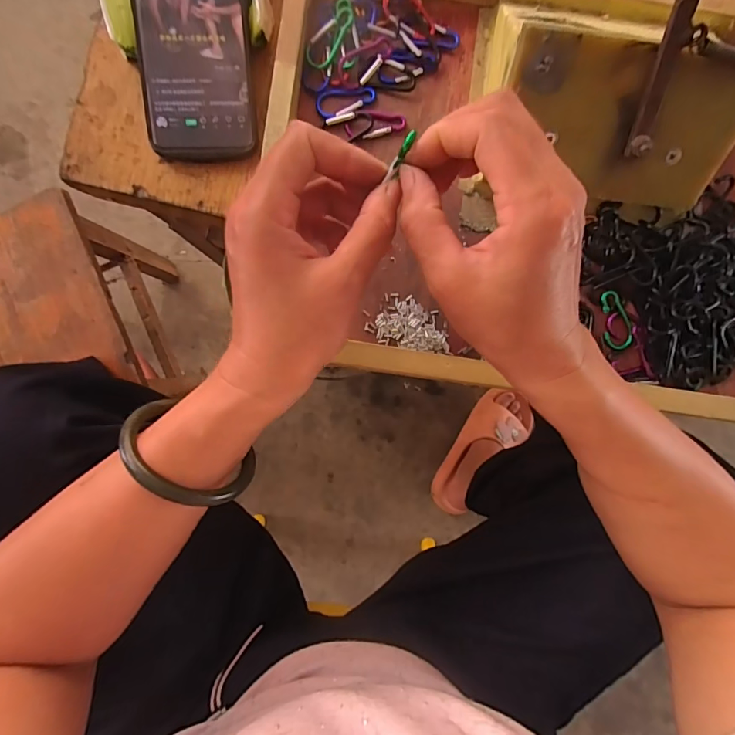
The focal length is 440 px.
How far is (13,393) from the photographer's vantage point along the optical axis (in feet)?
0.90

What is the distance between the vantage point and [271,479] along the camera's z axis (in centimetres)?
81.9

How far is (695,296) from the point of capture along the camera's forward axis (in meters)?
0.31

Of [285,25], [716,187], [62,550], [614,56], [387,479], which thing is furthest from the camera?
[387,479]

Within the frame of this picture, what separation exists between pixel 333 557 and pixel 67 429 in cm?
65.4

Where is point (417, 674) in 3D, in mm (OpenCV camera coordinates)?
(44, 271, 386)

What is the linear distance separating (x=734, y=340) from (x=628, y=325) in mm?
74

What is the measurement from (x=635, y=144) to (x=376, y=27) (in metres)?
0.20

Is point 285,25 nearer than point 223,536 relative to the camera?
Yes

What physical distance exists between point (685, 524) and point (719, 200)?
25.2 centimetres

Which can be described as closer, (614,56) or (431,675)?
(614,56)

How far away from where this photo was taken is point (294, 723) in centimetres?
21.8

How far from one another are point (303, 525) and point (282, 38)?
2.457 ft

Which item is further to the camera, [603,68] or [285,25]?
[285,25]

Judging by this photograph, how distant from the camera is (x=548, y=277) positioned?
18.7 cm

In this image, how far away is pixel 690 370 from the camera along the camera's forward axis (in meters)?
0.32

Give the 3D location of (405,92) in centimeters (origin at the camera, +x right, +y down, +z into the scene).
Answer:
(2.9, -20.8, 33.1)

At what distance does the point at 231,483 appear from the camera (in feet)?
0.78

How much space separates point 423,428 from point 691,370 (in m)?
0.54

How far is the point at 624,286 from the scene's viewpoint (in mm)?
332

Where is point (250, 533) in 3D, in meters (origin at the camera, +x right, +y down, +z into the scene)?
(-0.118, 0.168, 0.443)

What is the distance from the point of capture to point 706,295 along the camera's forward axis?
315 millimetres

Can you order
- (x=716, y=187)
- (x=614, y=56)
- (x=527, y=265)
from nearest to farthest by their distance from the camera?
(x=527, y=265)
(x=614, y=56)
(x=716, y=187)
